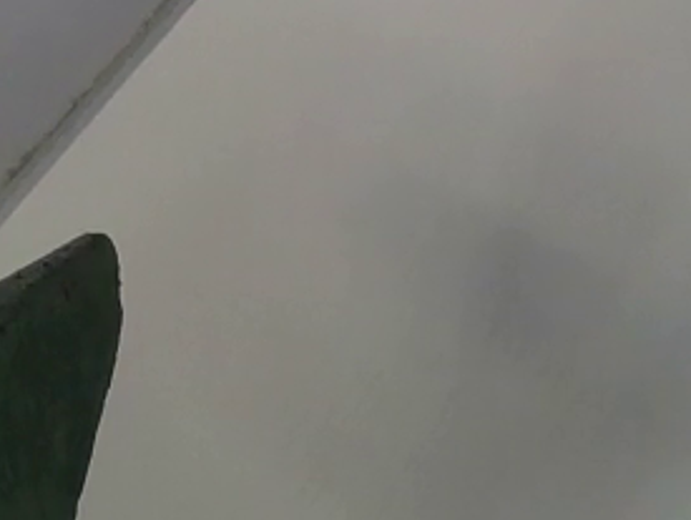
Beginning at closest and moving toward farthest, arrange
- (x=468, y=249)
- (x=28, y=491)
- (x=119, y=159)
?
(x=28, y=491) → (x=468, y=249) → (x=119, y=159)

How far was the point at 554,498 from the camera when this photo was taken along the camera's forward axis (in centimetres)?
21.0

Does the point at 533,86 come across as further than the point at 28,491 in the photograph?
Yes

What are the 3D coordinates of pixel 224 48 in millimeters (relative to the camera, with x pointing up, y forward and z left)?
(65, 300, 37)

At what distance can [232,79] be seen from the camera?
0.293 m

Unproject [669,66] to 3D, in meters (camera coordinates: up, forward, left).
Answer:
(0.048, 0.237, -0.082)

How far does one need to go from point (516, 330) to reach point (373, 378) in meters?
0.036

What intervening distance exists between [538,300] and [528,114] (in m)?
0.051

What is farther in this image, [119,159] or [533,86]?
[119,159]

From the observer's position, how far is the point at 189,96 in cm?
29.8

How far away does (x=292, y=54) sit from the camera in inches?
11.36

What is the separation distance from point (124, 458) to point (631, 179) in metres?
0.143

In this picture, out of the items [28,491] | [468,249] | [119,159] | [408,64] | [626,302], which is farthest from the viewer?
[119,159]

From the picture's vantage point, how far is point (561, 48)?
25.2 centimetres

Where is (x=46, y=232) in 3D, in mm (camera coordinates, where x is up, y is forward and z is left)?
(9, 298, 88)

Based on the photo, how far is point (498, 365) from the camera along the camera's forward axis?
0.226 meters

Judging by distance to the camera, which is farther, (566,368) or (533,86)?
(533,86)

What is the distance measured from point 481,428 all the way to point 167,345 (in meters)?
0.089

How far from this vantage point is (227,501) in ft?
0.789

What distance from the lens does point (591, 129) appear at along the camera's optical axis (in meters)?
0.239

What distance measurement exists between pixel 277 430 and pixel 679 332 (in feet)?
0.318

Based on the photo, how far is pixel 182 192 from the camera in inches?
11.18

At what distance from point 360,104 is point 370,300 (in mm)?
59
